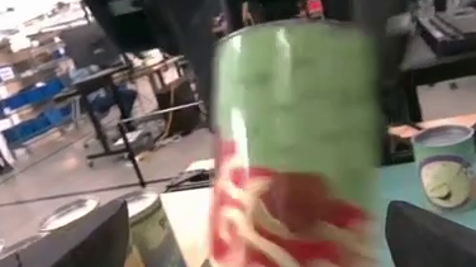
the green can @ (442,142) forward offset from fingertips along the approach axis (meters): 0.327
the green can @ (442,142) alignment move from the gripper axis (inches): 9.0 right, 3.7 down
